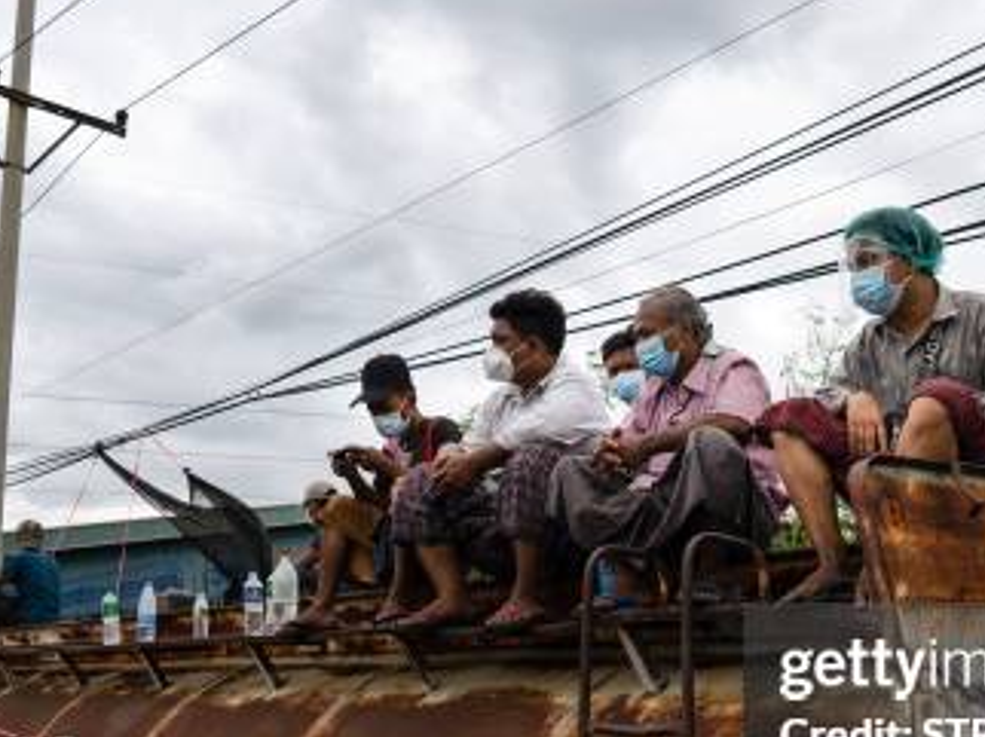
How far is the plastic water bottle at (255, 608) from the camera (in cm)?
659.4
